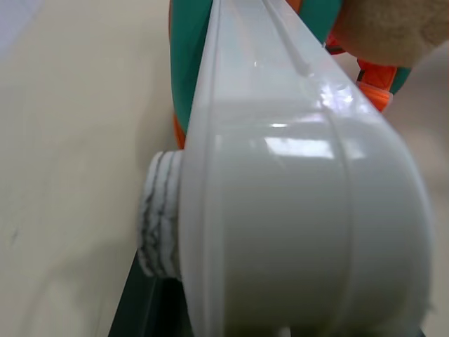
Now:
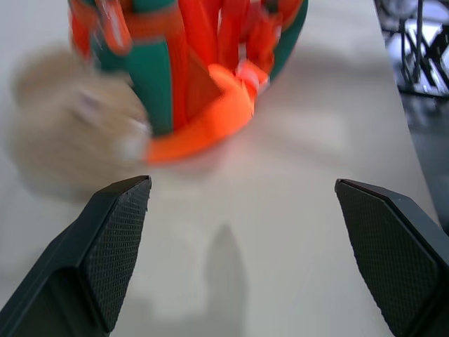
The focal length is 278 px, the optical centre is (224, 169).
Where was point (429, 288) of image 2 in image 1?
on the gripper
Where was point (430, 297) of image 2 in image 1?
on the gripper
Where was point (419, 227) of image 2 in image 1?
on the gripper
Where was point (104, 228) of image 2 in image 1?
on the gripper
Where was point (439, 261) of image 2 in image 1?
on the gripper
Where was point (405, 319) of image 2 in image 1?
on the gripper
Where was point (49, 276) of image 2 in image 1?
on the gripper
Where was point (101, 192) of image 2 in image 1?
on the gripper
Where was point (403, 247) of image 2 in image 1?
on the gripper
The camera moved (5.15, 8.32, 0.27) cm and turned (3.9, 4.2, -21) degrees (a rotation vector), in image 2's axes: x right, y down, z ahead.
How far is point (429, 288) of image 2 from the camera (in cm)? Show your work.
In image 1: it moves with the camera, so can't triangulate
Estimated depth: about 5.9 cm
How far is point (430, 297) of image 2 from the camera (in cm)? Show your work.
In image 1: it moves with the camera, so can't triangulate
Estimated depth: about 5.9 cm
